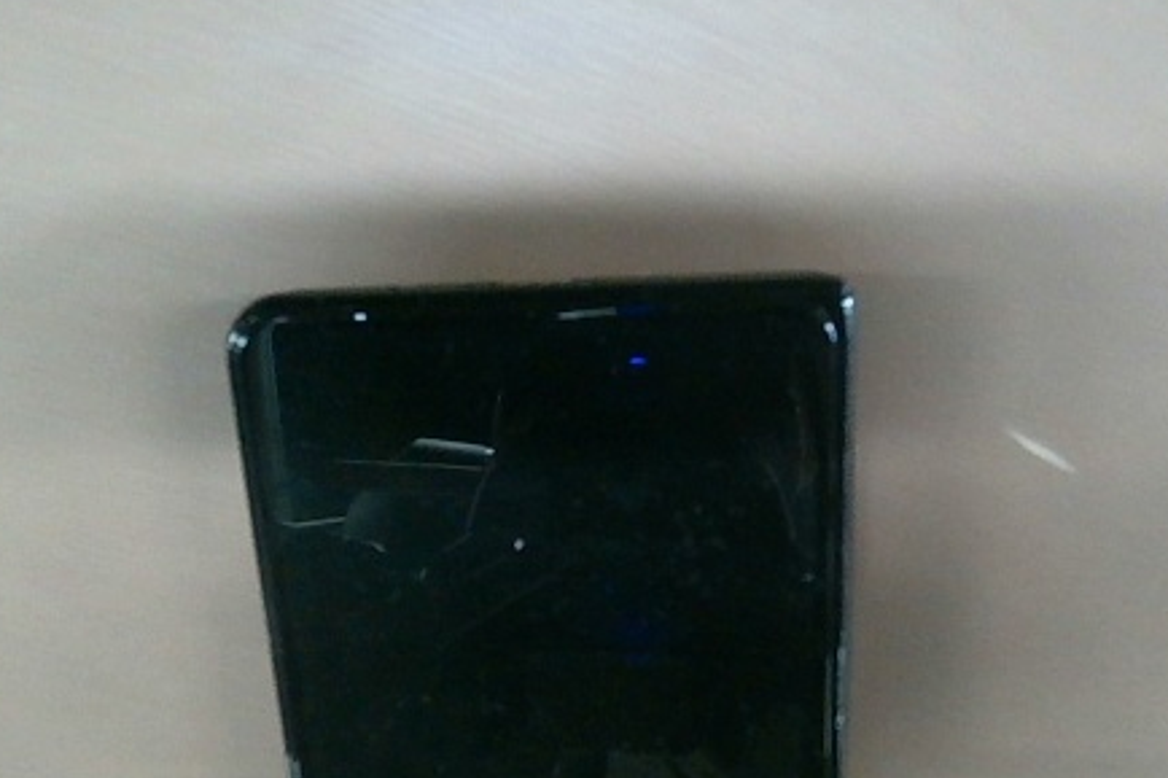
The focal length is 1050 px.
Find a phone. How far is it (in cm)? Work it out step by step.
Location: (550, 507)
Edge pixels: (281, 714), (841, 696)
Size in the image = √((841 - 281)² + (714 - 696)²) = 560 px
Physical size ≈ 6.7 cm
Depth = focal length × physical size / size in the image = 1050 × 6.7 / 560 = 12.6 cm
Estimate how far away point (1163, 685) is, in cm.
14.7
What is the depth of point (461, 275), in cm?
13.2
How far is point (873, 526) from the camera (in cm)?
14.1
